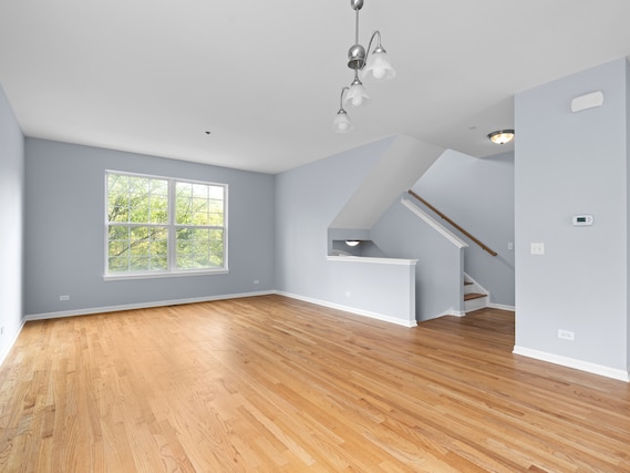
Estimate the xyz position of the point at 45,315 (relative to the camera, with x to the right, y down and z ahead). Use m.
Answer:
(-4.14, 1.21, 5.25)

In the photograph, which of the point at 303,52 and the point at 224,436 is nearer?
the point at 224,436

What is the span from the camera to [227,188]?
23.0 ft

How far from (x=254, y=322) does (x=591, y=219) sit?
4.18 m

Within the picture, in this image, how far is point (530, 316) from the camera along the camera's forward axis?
10.6 feet

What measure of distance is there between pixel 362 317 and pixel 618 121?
12.5 feet

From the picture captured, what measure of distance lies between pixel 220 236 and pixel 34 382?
4.29 m

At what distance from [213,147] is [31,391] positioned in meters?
3.97

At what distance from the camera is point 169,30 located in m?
2.48

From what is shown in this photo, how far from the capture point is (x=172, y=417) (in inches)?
90.3

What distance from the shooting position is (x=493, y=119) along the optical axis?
13.4 feet

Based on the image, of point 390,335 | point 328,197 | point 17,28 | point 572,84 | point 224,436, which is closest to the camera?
point 224,436

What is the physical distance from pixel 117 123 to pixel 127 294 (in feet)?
9.73

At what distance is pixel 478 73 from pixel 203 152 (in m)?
4.50

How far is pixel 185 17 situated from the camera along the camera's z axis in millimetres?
2331

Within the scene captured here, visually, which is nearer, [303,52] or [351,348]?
[303,52]

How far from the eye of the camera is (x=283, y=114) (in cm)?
409

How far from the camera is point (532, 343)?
10.6 ft

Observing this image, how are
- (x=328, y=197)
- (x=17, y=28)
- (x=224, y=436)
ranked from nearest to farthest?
(x=224, y=436)
(x=17, y=28)
(x=328, y=197)

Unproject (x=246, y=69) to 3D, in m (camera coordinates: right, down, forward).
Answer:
(-0.62, -1.52, 3.02)

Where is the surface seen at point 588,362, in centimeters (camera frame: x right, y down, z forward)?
(246, 114, 287)

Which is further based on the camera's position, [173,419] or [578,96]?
[578,96]

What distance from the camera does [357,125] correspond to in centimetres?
441
